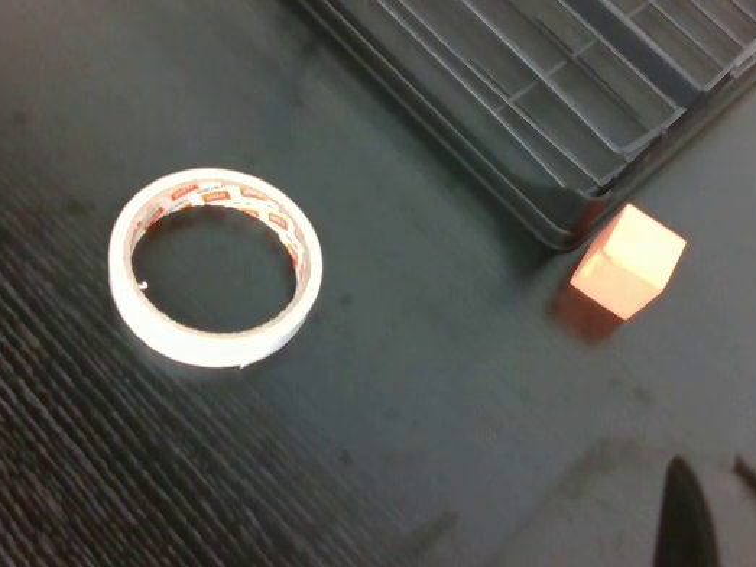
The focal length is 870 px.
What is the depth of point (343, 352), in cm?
41.1
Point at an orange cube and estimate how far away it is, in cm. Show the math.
Location: (626, 263)
Edges: (602, 306), (657, 220)
Apparent size = sqrt((657 - 602)**2 + (306 - 220)**2) = 102 px
Real size ~ 5.3 cm
Depth = focal length * real size / apparent size = 870 * 5.3 / 102 = 45.2 cm
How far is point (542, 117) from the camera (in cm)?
50.1
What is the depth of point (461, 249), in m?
0.457
